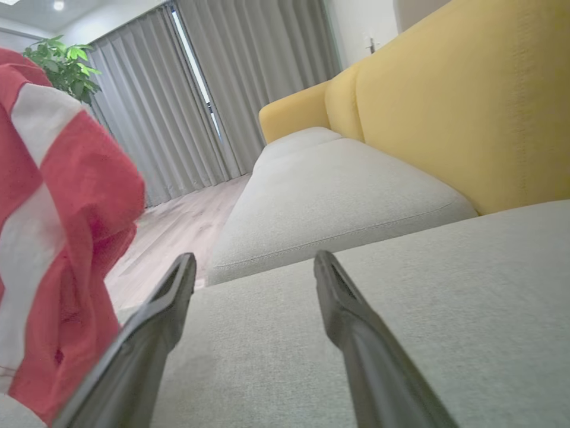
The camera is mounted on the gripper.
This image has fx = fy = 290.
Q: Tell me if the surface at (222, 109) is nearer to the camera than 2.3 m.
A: no
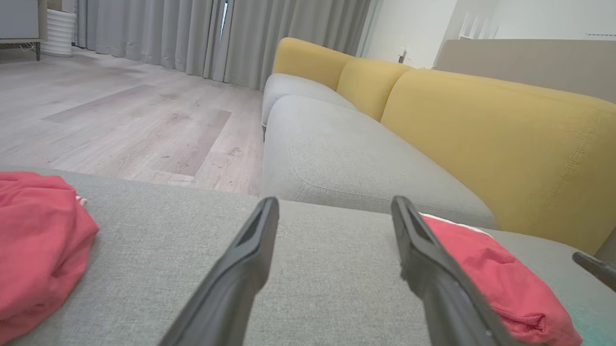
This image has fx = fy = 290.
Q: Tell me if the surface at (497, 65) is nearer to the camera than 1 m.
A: no
